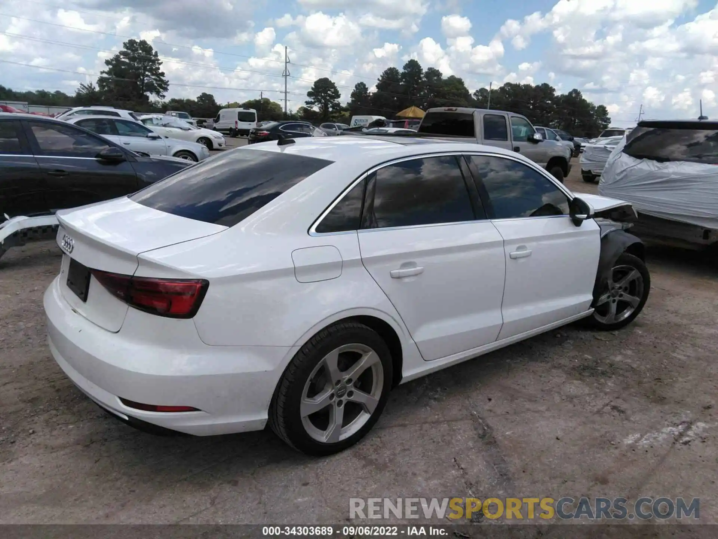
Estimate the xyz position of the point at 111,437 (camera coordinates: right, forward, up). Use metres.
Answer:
(-1.38, 3.05, -0.94)

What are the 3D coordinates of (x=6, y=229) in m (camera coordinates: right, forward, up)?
(-3.57, 5.54, 0.41)

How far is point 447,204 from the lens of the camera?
11.0 feet

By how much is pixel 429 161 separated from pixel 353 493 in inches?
76.5

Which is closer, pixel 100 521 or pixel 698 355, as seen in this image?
pixel 100 521

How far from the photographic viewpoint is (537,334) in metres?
3.96

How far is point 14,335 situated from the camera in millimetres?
4277

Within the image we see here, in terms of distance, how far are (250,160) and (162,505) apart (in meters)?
1.92

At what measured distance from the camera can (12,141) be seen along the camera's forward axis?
602 centimetres

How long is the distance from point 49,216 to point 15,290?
964mm

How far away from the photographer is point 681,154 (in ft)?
22.0

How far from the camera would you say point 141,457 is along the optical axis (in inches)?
115

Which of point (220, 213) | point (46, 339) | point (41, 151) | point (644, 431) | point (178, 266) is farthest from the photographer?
point (41, 151)

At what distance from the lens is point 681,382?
12.9ft

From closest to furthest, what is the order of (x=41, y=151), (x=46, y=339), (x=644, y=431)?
(x=644, y=431), (x=46, y=339), (x=41, y=151)

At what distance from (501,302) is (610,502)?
132cm

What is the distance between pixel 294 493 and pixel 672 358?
10.8 feet

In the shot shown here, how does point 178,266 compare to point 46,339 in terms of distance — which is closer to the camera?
point 178,266

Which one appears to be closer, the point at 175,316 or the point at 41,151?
the point at 175,316

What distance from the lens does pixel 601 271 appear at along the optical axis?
14.3ft

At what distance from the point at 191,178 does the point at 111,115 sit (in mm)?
15017

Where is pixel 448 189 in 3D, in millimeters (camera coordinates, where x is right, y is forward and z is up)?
(553, 3391, 497)

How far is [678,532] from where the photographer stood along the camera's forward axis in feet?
8.18
